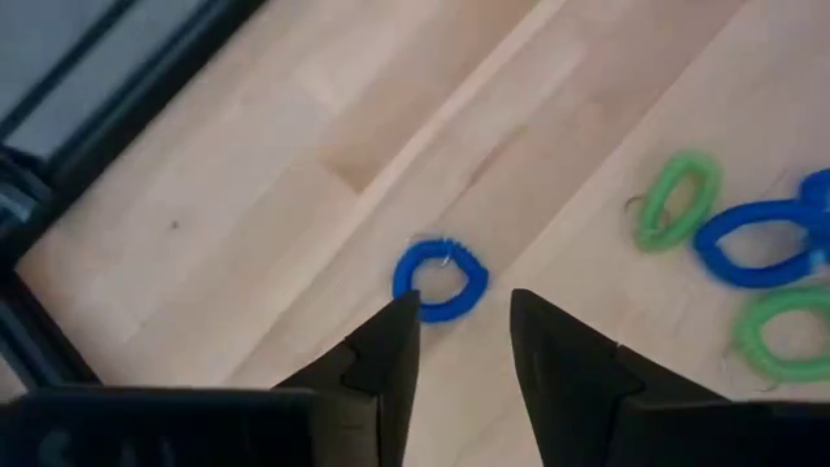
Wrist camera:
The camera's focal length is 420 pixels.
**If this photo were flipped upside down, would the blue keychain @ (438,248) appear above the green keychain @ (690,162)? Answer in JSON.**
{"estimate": "yes"}

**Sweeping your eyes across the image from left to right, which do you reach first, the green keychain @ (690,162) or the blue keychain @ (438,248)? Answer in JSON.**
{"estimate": "the blue keychain"}

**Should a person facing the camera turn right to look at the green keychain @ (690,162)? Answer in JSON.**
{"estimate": "no"}

